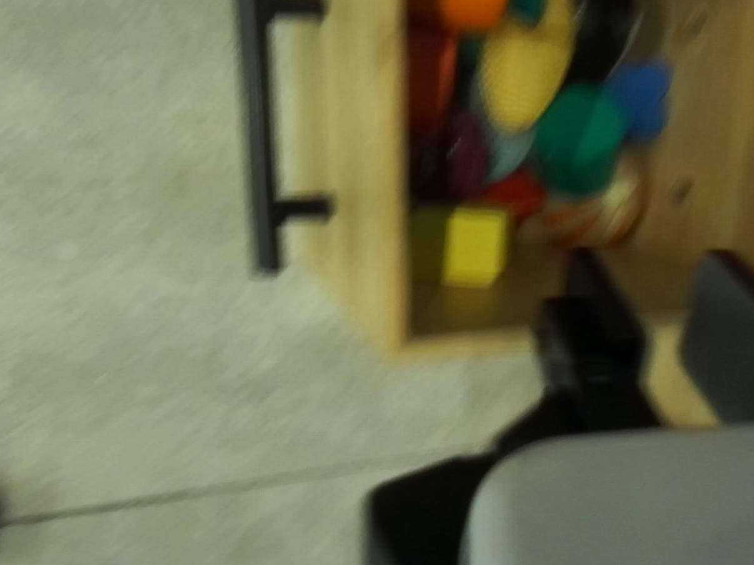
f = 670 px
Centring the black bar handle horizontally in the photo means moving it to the right.
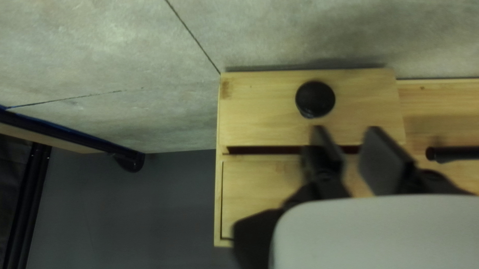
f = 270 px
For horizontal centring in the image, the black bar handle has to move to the left.
